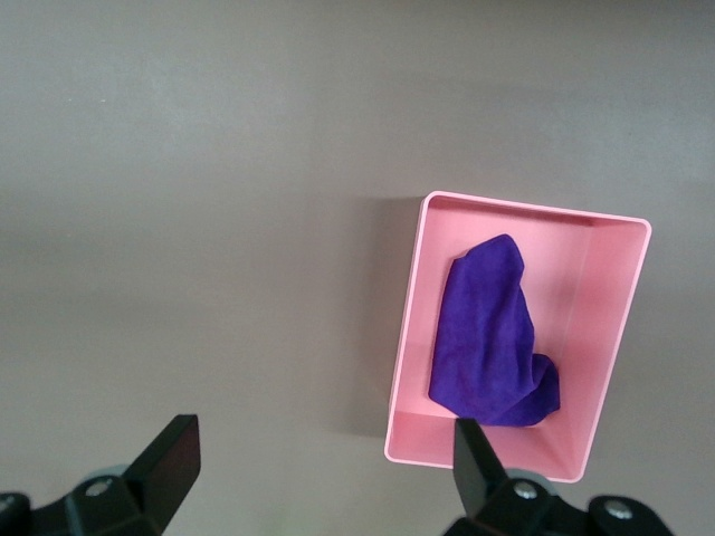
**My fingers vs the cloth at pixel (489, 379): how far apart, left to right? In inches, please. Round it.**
7 in right

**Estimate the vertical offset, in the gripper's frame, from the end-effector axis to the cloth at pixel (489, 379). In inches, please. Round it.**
5 in down

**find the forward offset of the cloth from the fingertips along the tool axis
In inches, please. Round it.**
15 in

